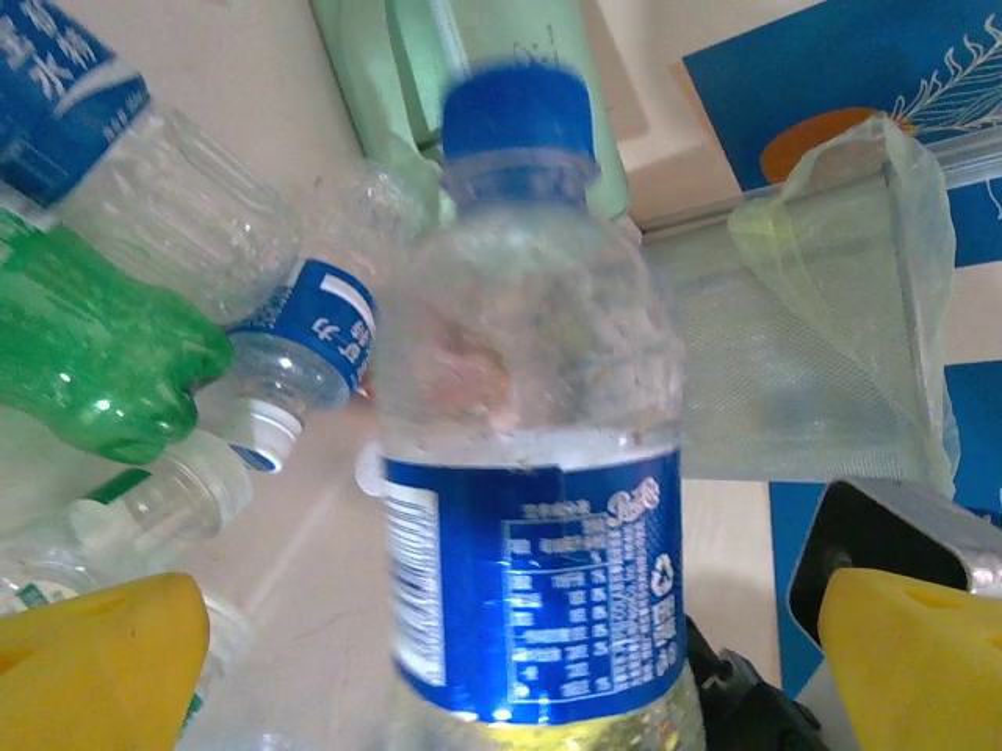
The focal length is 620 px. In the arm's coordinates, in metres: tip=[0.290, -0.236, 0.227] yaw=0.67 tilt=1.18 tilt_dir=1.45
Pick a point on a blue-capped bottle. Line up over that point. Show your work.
Blue-capped bottle: pixel (529, 344)
Where the gripper would land: (414, 598)
Gap right in the image ≈ -0.001 m
Gap up in the image ≈ 0.040 m
Image right, in the arm's axes = (cos(yaw), sin(yaw)) = (cos(0.67), sin(0.67)) = (0.784, 0.621)
Image up, in the arm's axes = (-sin(yaw), cos(yaw)) = (-0.621, 0.784)
Move = gap right * image right + gap up * image up = -0.001 * (0.784, 0.621) + 0.040 * (-0.621, 0.784) = (-0.026, 0.031) m
Goal = tip + move = (0.290, -0.236) + (-0.026, 0.031) = (0.264, -0.205) m
Distance to move = sqrt((-0.026)^2 + 0.031^2) = 0.040 m
Lined up to begin with (within 0.02 m)? 0.040 >= 0.02, so no
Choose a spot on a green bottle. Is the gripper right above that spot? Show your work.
Green bottle: pixel (105, 352)
Where the gripper would land: (414, 598)
Gap right in the image ≈ 0.003 m
Gap up in the image ≈ 0.065 m
Image right, in the arm's axes = (cos(yaw), sin(yaw)) = (cos(0.67), sin(0.67)) = (0.784, 0.621)
Image up, in the arm's axes = (-sin(yaw), cos(yaw)) = (-0.621, 0.784)
Move = gap right * image right + gap up * image up = 0.003 * (0.784, 0.621) + 0.065 * (-0.621, 0.784) = (-0.038, 0.053) m
Goal = tip + move = (0.290, -0.236) + (-0.038, 0.053) = (0.252, -0.183) m
Distance to move = sqrt((-0.038)^2 + 0.053^2) = 0.065 m
Lined up (within 0.02 m)? 0.065 >= 0.02, so no
